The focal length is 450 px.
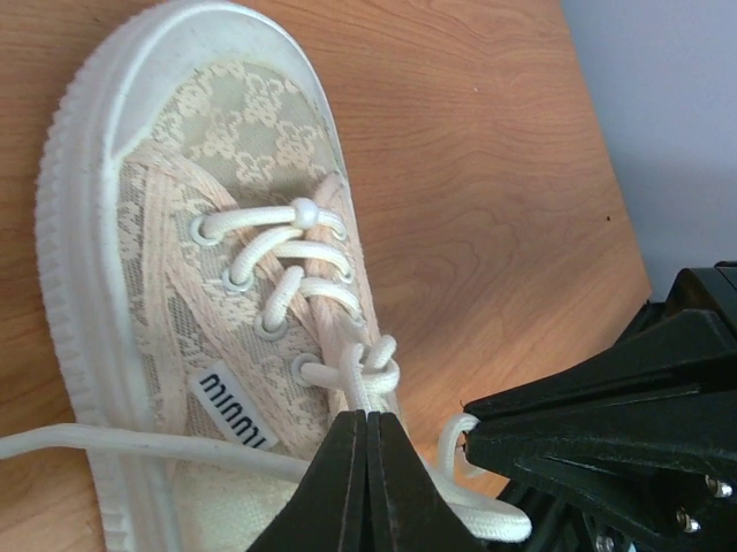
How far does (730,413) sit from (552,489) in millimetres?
54

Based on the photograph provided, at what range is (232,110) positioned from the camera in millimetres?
143

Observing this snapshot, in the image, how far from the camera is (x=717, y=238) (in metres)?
0.547

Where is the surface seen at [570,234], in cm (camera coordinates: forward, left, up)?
(41.4, -19.1, 4.1)

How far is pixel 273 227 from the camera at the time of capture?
0.441 ft

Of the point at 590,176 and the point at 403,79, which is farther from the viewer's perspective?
the point at 590,176

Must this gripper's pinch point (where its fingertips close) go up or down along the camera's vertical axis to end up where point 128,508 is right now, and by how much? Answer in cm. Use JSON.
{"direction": "down", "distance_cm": 2.7}

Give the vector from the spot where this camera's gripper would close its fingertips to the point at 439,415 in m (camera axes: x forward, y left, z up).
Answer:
(0.148, -0.040, -0.040)

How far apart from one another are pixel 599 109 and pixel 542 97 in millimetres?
216

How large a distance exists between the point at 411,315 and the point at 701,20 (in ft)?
1.776

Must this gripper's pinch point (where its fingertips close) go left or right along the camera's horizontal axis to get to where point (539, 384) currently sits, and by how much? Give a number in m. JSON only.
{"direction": "right", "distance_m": 0.053}

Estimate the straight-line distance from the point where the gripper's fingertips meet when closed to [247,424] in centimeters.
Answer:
3.1

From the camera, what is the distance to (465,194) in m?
0.307

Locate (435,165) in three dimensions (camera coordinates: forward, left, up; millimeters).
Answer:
(290, -46, 73)

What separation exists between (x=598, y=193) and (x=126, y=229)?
49.5 centimetres

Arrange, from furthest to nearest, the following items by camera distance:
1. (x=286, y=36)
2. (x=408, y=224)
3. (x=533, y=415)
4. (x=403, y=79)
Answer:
(x=403, y=79), (x=408, y=224), (x=286, y=36), (x=533, y=415)

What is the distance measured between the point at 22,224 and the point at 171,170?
0.057m

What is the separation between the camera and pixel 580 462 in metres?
0.141

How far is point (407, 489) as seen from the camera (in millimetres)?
64

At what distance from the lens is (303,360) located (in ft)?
0.392

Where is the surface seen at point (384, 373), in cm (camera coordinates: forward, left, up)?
(11.4, -0.5, -2.4)

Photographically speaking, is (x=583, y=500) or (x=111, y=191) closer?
(x=111, y=191)

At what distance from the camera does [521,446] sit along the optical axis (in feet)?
0.426

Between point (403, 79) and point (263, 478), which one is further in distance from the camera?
point (403, 79)

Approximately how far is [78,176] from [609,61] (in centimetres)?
65.1

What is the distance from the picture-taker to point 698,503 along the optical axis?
0.395ft

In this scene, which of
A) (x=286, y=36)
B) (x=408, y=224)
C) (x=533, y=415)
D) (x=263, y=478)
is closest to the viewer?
(x=263, y=478)
